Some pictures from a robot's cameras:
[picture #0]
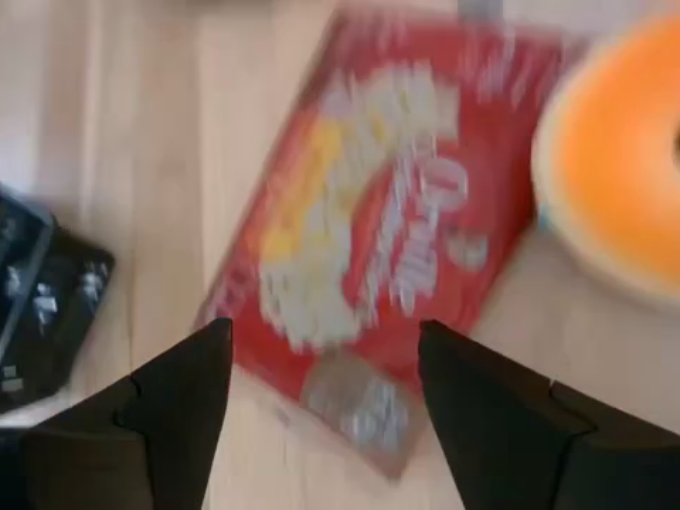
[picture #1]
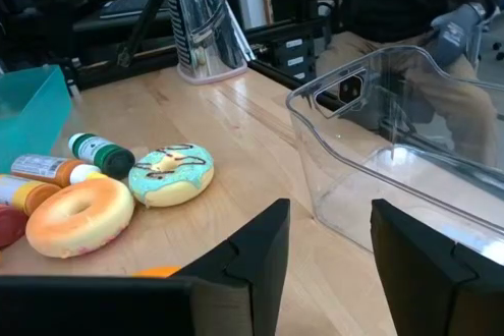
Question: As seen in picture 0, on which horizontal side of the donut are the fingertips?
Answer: left

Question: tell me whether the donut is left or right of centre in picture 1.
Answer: left

